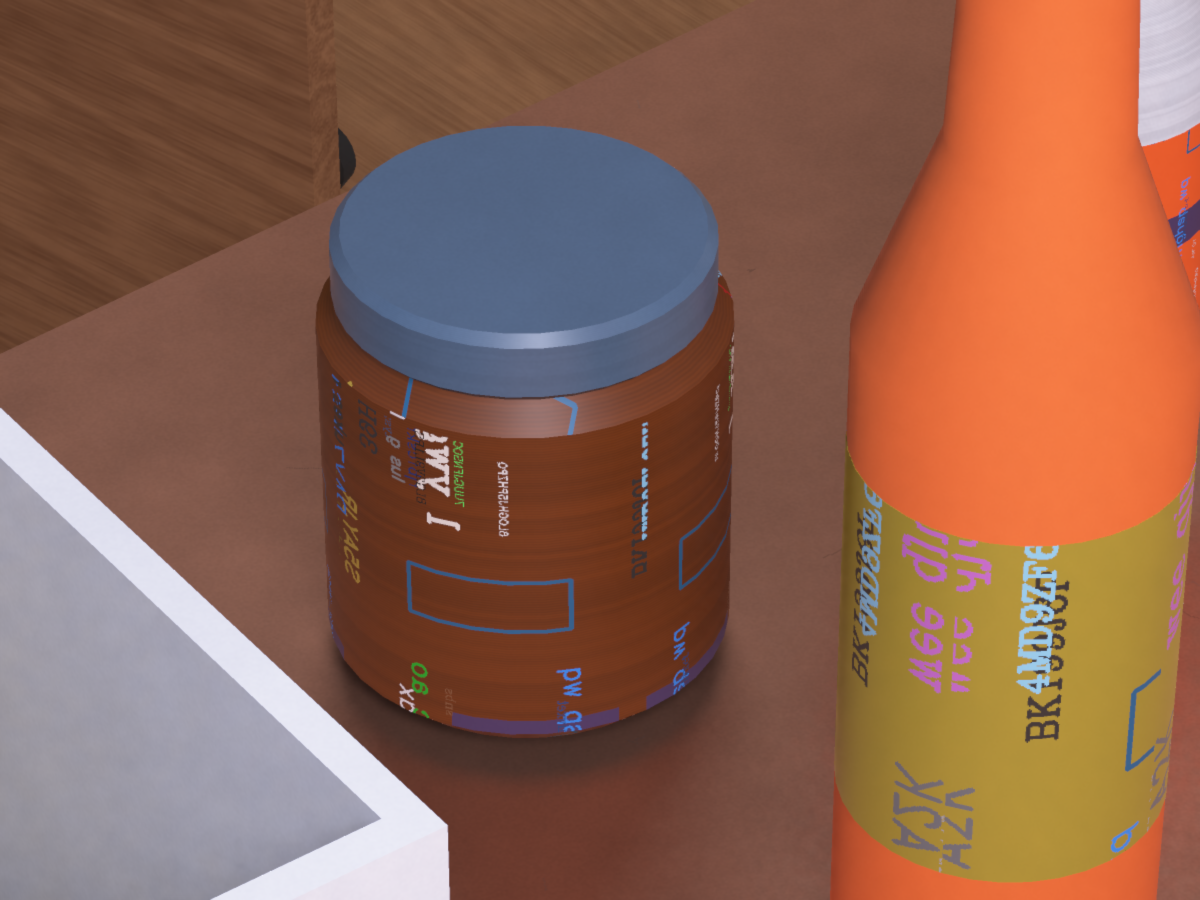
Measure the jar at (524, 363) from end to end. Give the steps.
Physical size ≈ 11.8 cm
Opposite edges: (524, 126), (524, 737)
Size in pixels = 737 - 126 = 611 px
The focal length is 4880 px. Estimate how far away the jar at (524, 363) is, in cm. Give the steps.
Depth = focal length · physical size / size in pixels = 4880 · 11.8 / 611 = 94.2 cm
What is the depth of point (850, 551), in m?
0.84
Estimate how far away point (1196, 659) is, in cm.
97.2
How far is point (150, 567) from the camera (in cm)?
64.1
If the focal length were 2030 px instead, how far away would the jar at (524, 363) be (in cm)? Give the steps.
Depth = focal length · physical size / size in pixels = 2030 · 11.8 / 611 = 39.2 cm
